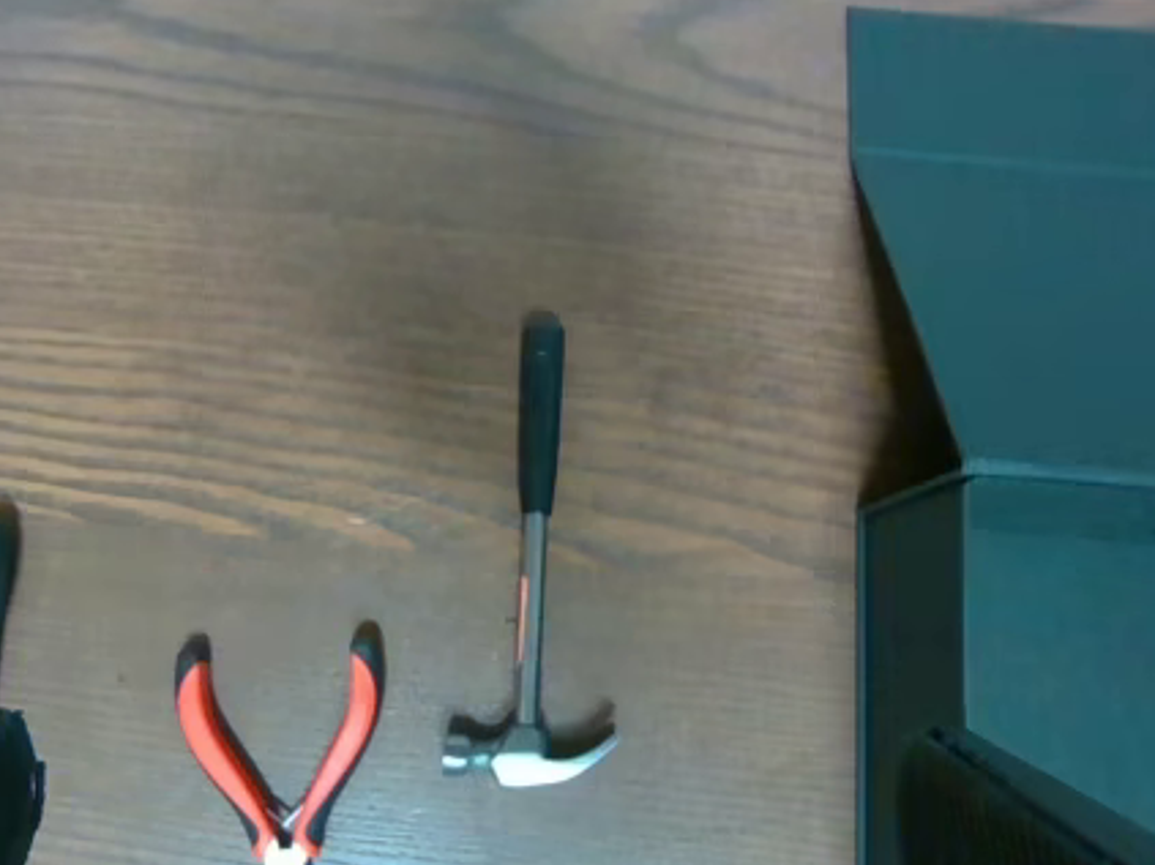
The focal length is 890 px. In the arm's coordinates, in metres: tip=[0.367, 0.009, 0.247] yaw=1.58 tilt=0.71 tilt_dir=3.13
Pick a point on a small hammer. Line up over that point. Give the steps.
Small hammer: at (503, 749)
Going straight down, the gripper lands at: (455, 708)
Offset right in the picture ~ 0.018 m
Offset up in the picture ~ -0.014 m
Picture right, in the arm's axes = (cos(yaw), sin(yaw)) = (cos(1.58), sin(1.58)) = (-0.009, 1.000)
Picture up, in the arm's axes = (-sin(yaw), cos(yaw)) = (-1.000, -0.009)
Move = offset right * picture right + offset up * picture up = 0.018 * (-0.009, 1.000) + (-0.014) * (-1.000, -0.009) = (0.014, 0.018) m
Goal = tip + move = (0.367, 0.009) + (0.014, 0.018) = (0.381, 0.027) m
Distance to move = sqrt(0.014**2 + 0.018**2) = 0.023 m
Lined up to begin with (within 0.02 m)? 0.023 >= 0.02, so no
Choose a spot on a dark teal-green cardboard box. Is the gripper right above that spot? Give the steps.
Dark teal-green cardboard box: at (1099, 577)
Going straight down, the gripper lands at: (455, 708)
Offset right in the picture ~ 0.257 m
Offset up in the picture ~ 0.052 m
Picture right, in the arm's axes = (cos(yaw), sin(yaw)) = (cos(1.58), sin(1.58)) = (-0.009, 1.000)
Picture up, in the arm's axes = (-sin(yaw), cos(yaw)) = (-1.000, -0.009)
Move = offset right * picture right + offset up * picture up = 0.257 * (-0.009, 1.000) + 0.052 * (-1.000, -0.009) = (-0.054, 0.257) m
Goal = tip + move = (0.367, 0.009) + (-0.054, 0.257) = (0.313, 0.266) m
Distance to move = sqrt((-0.054)**2 + 0.257**2) = 0.263 m
Lined up (within 0.02 m)? 0.263 >= 0.02, so no
